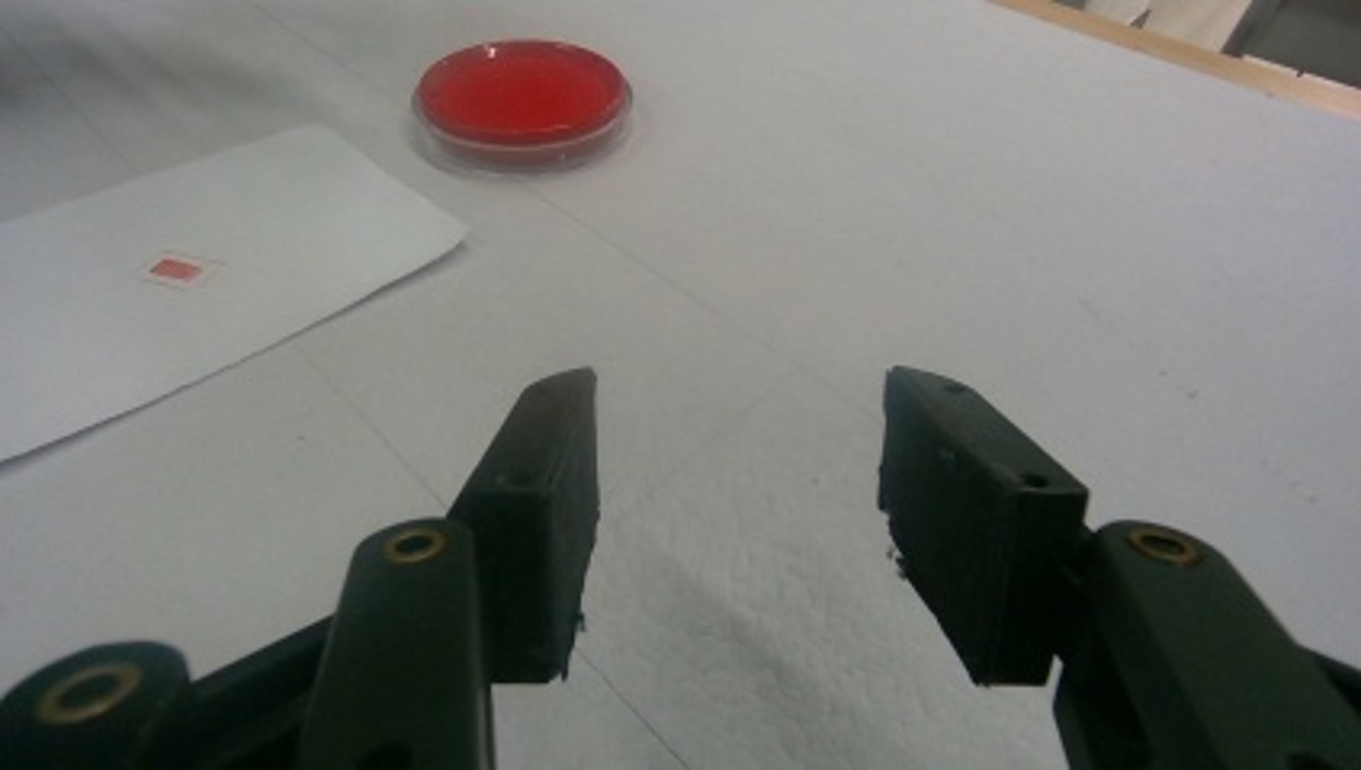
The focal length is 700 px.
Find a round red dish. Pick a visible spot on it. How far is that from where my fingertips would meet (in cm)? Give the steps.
Where the fingertips would meet: pixel (734, 424), depth ≈ 11.2 cm
Round red dish: pixel (521, 101), depth ≈ 25.3 cm
Ahead = object depth − fingertip depth = 25.3 − 11.2 = 14.1 cm
Right of the fingertips ≈ -6.6 cm
Down from the fingertips ≈ -10.9 cm
Straight-line distance = √(ahead² + right² + down²) = √(14.1² + (-6.6)² + (-10.9)²) = 19.0 cm
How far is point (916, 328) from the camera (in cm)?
20.1
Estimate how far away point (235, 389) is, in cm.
17.4
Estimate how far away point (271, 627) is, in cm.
13.5
